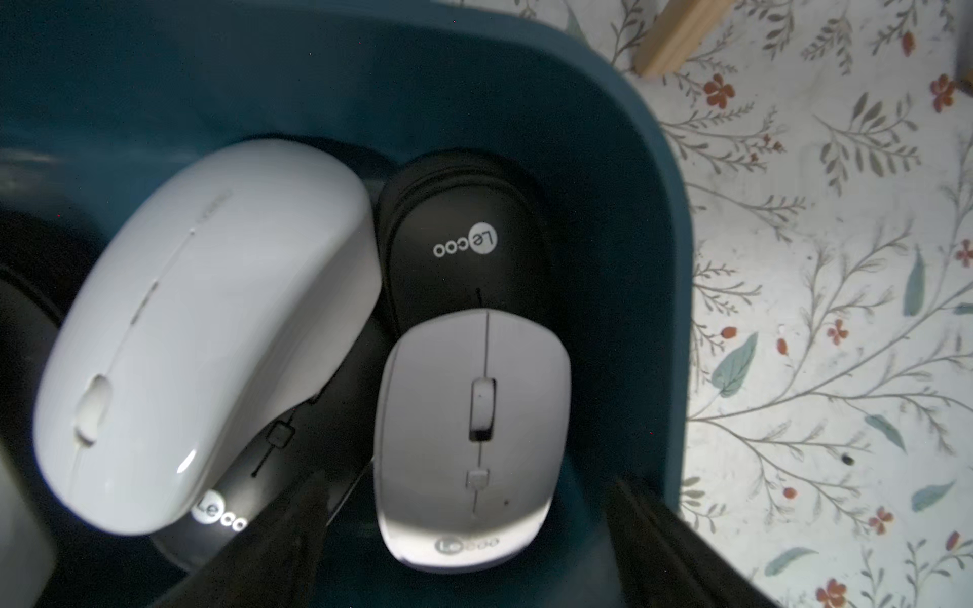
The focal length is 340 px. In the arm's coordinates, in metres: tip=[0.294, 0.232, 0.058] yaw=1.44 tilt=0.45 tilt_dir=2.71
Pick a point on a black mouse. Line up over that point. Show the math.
Black mouse: pixel (295, 458)
Spot straight below the gripper: (473, 491)
Error right in the image ~ -0.053 m
Error up in the image ~ 0.003 m
Image right, in the arm's axes = (cos(yaw), sin(yaw)) = (cos(1.44), sin(1.44)) = (0.130, 0.991)
Image up, in the arm's axes = (-sin(yaw), cos(yaw)) = (-0.991, 0.130)
Move = error right * image right + error up * image up = -0.053 * (0.130, 0.991) + 0.003 * (-0.991, 0.130) = (-0.010, -0.052) m
New position = tip + move = (0.294, 0.232) + (-0.010, -0.052) = (0.284, 0.180) m
Length of the move = sqrt((-0.010)**2 + (-0.052)**2) = 0.053 m
Lined up already (within 0.02 m)? 0.053 >= 0.02, so no
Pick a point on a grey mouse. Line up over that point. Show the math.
Grey mouse: pixel (474, 421)
Spot straight below the gripper: (473, 491)
Error right in the image ~ 0.000 m
Error up in the image ~ 0.019 m
Image right, in the arm's axes = (cos(yaw), sin(yaw)) = (cos(1.44), sin(1.44)) = (0.130, 0.991)
Image up, in the arm's axes = (-sin(yaw), cos(yaw)) = (-0.991, 0.130)
Move = error right * image right + error up * image up = 0.000 * (0.130, 0.991) + 0.019 * (-0.991, 0.130) = (-0.019, 0.002) m
New position = tip + move = (0.294, 0.232) + (-0.019, 0.002) = (0.275, 0.234) m
Length of the move = sqrt((-0.019)**2 + 0.002**2) = 0.019 m
Lined up already (within 0.02 m)? 0.019 < 0.02, so yes
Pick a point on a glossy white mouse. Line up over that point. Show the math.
Glossy white mouse: pixel (199, 326)
Spot straight below the gripper: (473, 491)
Error right in the image ~ -0.065 m
Error up in the image ~ 0.044 m
Image right, in the arm's axes = (cos(yaw), sin(yaw)) = (cos(1.44), sin(1.44)) = (0.130, 0.991)
Image up, in the arm's axes = (-sin(yaw), cos(yaw)) = (-0.991, 0.130)
Move = error right * image right + error up * image up = -0.065 * (0.130, 0.991) + 0.044 * (-0.991, 0.130) = (-0.052, -0.059) m
New position = tip + move = (0.294, 0.232) + (-0.052, -0.059) = (0.242, 0.173) m
Length of the move = sqrt((-0.052)**2 + (-0.059)**2) = 0.079 m
Lined up already (within 0.02 m)? 0.079 >= 0.02, so no
